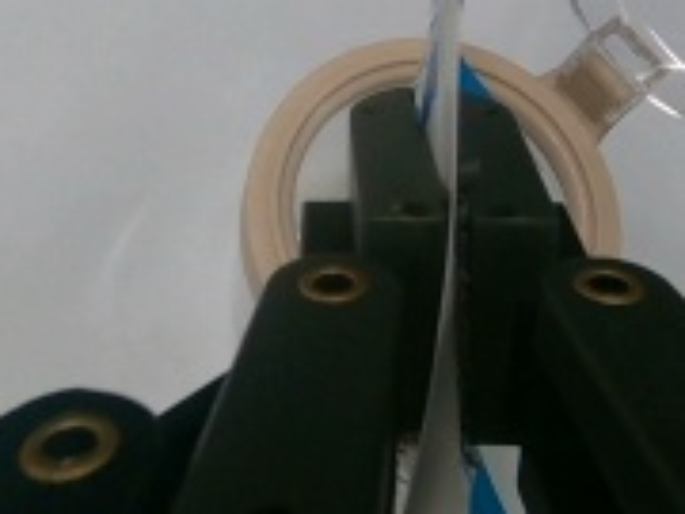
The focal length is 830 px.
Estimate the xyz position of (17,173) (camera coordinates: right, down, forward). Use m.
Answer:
(-0.098, -0.026, 0.250)

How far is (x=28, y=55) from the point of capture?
0.850 feet

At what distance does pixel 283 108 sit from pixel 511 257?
0.094m

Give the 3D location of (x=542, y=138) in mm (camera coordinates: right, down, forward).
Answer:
(44, -26, 179)

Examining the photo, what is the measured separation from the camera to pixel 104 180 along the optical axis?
0.832ft

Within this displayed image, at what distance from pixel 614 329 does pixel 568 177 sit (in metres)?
0.111

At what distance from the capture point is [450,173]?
0.309 feet

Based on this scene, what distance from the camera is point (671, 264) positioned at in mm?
278

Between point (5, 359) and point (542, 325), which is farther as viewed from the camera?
point (5, 359)

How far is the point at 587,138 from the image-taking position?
0.177m

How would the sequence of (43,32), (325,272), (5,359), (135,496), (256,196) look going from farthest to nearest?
(43,32) → (5,359) → (256,196) → (325,272) → (135,496)

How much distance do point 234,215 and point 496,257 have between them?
0.587 ft

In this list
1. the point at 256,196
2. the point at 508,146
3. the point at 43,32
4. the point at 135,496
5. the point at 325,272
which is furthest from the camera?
the point at 43,32

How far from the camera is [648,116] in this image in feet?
0.954

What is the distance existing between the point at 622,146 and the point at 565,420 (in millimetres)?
232

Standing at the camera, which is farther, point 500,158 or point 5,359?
point 5,359

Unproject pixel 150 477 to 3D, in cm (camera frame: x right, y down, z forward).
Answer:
(-1.4, 1.6, 6.1)

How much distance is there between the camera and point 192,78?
0.873ft

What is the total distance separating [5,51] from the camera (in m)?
0.258

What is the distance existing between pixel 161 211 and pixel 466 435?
0.588 ft

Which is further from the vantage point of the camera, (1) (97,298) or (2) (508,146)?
(1) (97,298)

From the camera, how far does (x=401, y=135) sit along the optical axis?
0.357ft
